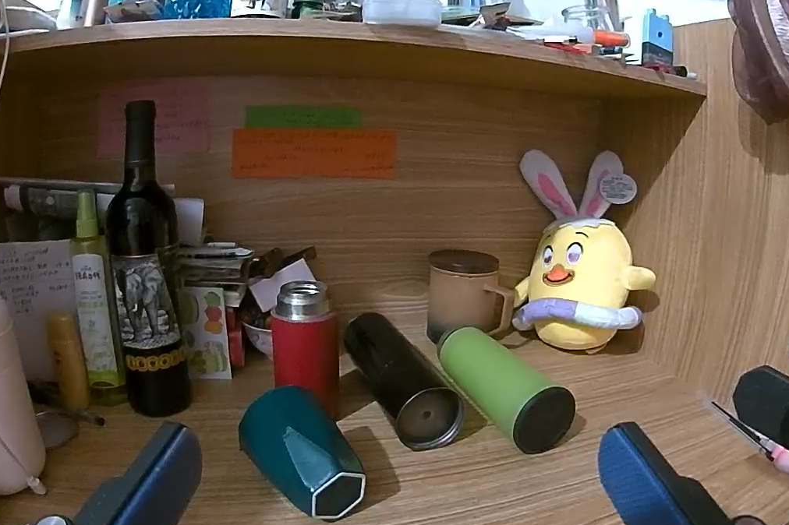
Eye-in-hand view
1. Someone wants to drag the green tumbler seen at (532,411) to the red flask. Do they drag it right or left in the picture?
left
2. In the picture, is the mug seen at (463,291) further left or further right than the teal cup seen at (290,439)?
right
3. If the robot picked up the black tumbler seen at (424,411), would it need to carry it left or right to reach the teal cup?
left
